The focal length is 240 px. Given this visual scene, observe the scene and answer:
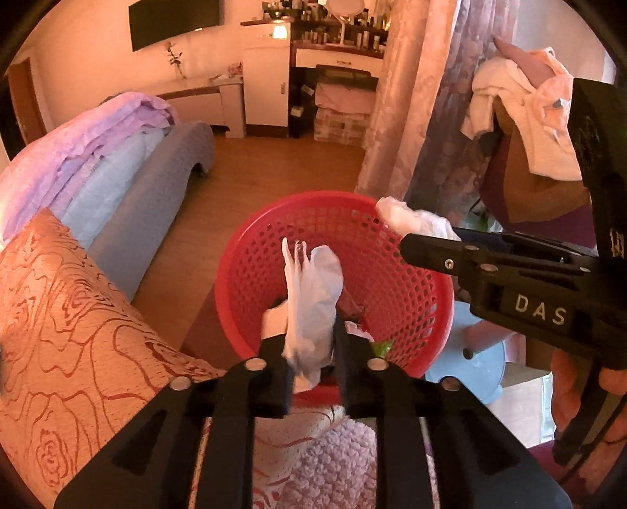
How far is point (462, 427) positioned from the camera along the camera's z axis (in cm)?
4.5

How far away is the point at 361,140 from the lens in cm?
133.0

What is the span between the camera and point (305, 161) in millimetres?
1236

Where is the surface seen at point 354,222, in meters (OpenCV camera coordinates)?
(0.046, -0.043, 0.264)

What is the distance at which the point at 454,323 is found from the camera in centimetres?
46.6

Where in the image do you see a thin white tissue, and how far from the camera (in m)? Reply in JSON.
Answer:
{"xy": [313, 296], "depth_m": 0.105}

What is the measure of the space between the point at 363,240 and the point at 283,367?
21.5 cm

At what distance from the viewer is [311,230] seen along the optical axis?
0.879 feet

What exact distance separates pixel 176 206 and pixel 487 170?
118.2cm

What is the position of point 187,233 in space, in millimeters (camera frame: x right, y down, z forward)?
(-524, -115, 904)

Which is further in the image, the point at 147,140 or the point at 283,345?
the point at 147,140

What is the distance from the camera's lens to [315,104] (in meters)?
1.26

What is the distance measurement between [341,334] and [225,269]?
0.12 metres

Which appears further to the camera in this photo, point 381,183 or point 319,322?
point 381,183

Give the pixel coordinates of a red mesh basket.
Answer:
(274,214)

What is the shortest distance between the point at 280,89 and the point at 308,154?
1.407ft

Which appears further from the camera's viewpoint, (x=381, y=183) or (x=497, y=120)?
(x=381, y=183)

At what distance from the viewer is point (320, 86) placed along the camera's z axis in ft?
3.82

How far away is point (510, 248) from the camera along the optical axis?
0.367ft

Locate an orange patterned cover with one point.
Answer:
(58, 312)

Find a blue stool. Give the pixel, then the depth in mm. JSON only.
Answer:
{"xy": [466, 363], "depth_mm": 417}
